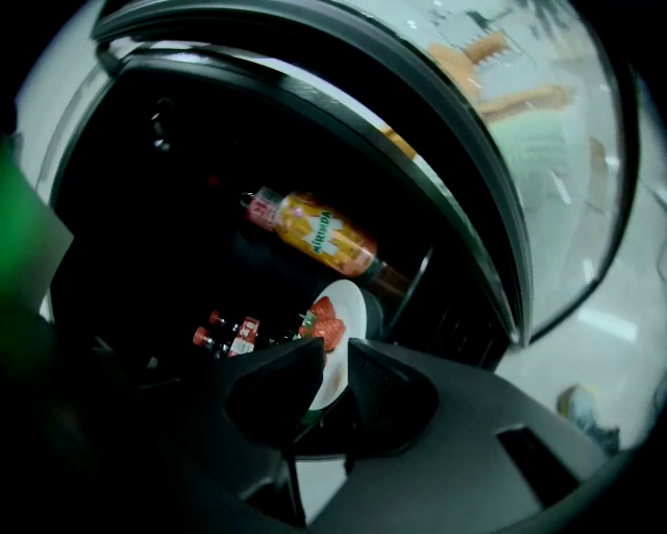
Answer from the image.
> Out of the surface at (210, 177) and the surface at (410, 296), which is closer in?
the surface at (410, 296)
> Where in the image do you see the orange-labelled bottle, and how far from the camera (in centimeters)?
(317, 235), 15 cm
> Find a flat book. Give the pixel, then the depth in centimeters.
no flat book in this image
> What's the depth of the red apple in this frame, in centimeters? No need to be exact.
not found
